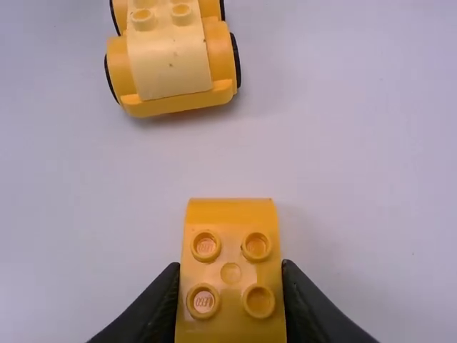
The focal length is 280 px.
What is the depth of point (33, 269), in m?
0.110
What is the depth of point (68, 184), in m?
0.127
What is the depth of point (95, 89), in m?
0.154
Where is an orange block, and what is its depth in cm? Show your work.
Position in the image: (230, 215)
Opposite edges: (180, 270), (281, 270)
Size in pixels = 281 - 180 = 101 px
Actual size ~ 3.0 cm
Distance = focal length * actual size / size in pixels = 280 * 3.0 / 101 = 8.3 cm
